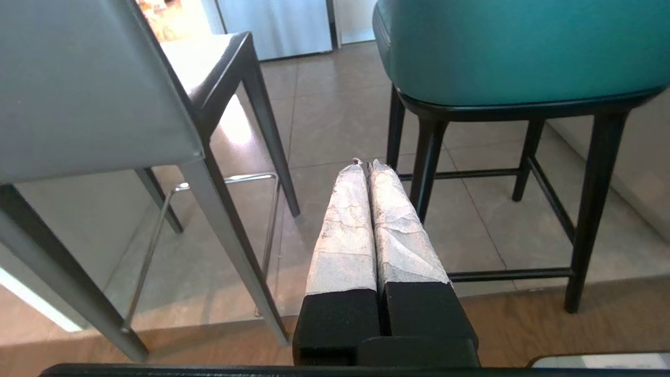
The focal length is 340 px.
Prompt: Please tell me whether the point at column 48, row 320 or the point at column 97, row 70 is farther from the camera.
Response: The point at column 48, row 320.

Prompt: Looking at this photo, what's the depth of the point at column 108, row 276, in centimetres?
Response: Roughly 101.7 cm.

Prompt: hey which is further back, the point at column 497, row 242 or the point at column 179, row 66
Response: The point at column 497, row 242.

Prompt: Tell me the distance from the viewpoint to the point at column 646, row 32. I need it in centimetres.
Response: Roughly 37.0 cm.

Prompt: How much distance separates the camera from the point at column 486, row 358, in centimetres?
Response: Roughly 75.4 cm.

